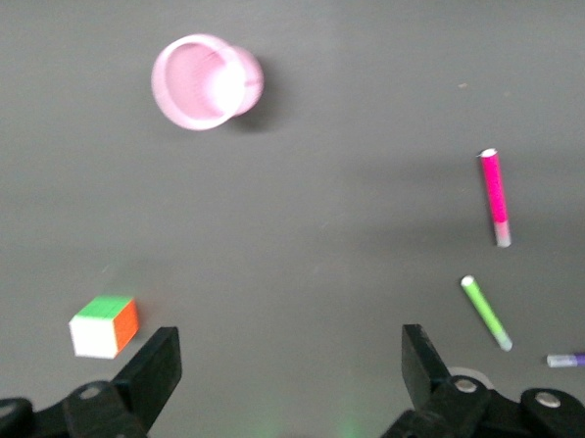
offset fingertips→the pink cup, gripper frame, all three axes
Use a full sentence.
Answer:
Your fingertips get to the pink cup if you move the hand 0.126 m left, 0.192 m up and 0.327 m forward.
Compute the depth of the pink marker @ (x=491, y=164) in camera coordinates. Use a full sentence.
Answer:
Seen from the camera, the pink marker @ (x=491, y=164) lies at a depth of 0.467 m.
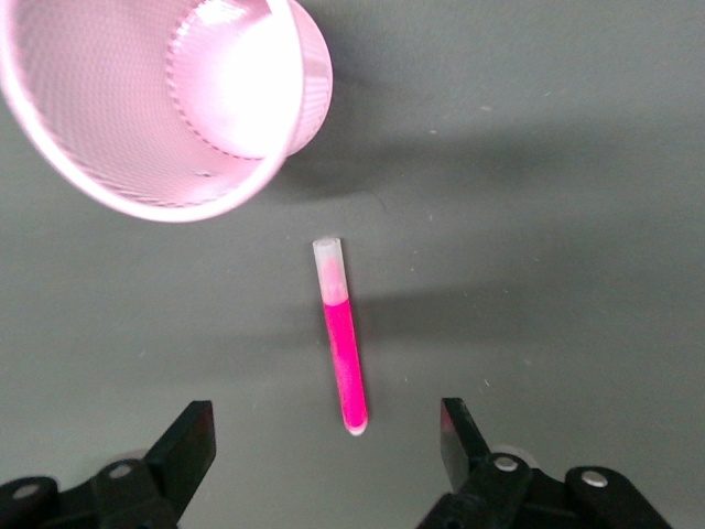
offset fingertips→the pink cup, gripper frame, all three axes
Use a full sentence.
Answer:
Your fingertips get to the pink cup if you move the hand 0.081 m left, 0.137 m up and 0.055 m forward.
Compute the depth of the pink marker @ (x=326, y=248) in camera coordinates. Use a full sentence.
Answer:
Seen from the camera, the pink marker lies at a depth of 0.237 m.
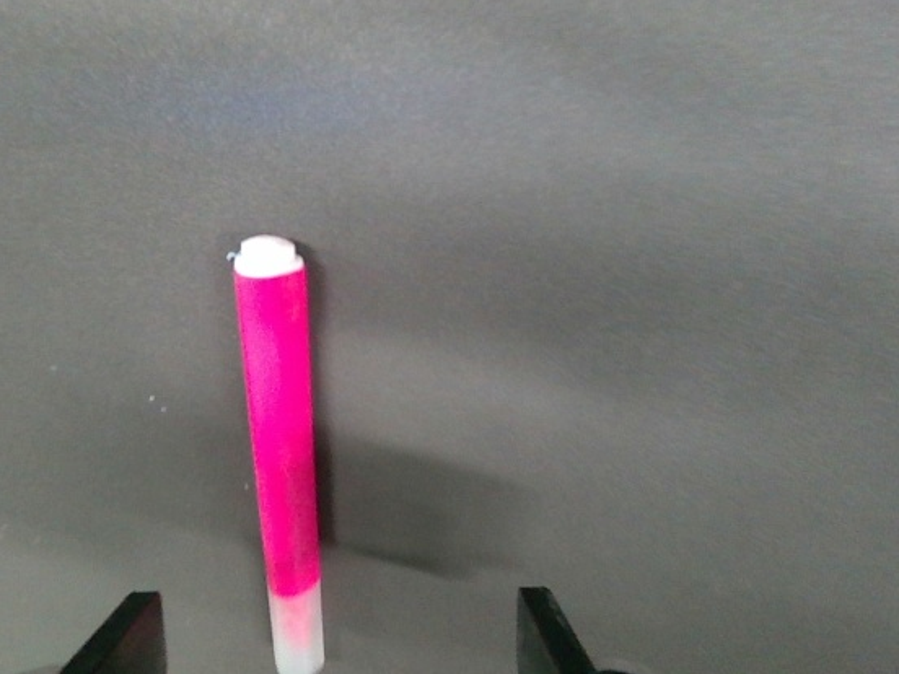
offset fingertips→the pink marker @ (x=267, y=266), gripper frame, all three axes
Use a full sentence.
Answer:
Your fingertips get to the pink marker if you move the hand 0.014 m left, 0.092 m up and 0.022 m back.
